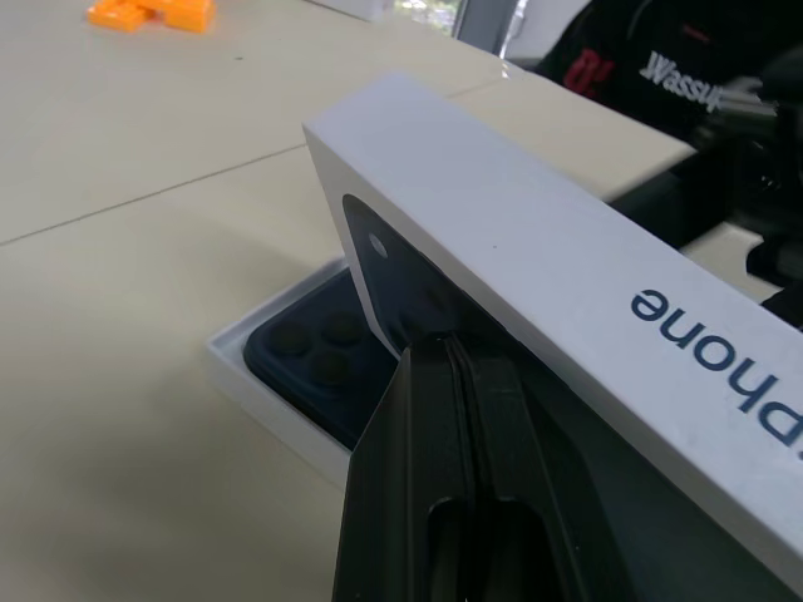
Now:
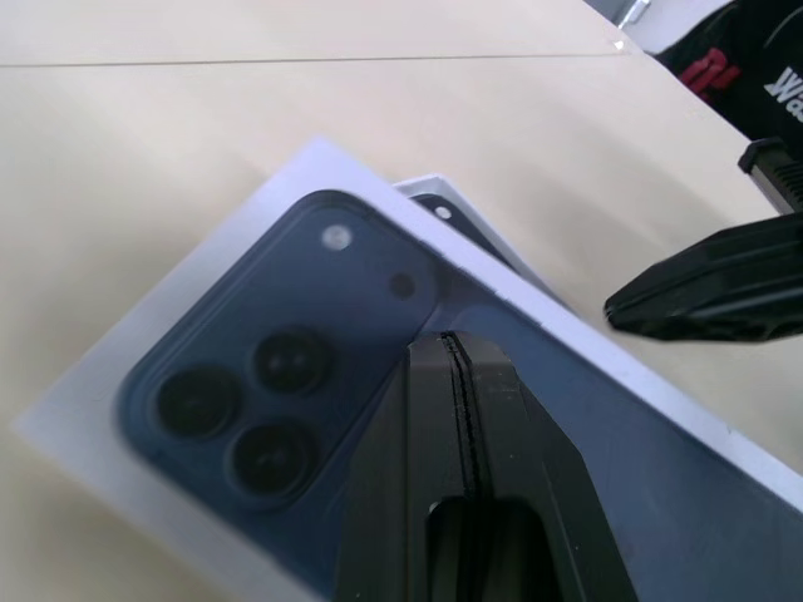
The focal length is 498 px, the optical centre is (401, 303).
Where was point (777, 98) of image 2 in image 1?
[653, 80]
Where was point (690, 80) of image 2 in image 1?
[574, 81]
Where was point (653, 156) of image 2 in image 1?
[555, 164]
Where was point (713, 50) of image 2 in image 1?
[585, 51]
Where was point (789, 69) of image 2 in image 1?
[655, 53]
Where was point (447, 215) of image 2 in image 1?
hidden
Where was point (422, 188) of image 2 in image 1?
hidden
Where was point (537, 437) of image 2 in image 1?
on the gripper
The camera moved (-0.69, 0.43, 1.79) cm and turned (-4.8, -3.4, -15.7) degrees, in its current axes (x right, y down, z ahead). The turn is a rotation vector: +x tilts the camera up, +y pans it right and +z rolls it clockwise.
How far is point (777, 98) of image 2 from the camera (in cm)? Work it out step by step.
Same point in image 1: (653, 80)
Lens distortion: too large to triangulate
Estimated depth: about 67.3 cm
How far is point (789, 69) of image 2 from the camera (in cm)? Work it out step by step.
Same point in image 1: (655, 53)
Lens distortion: too large to triangulate
Estimated depth: about 65.9 cm
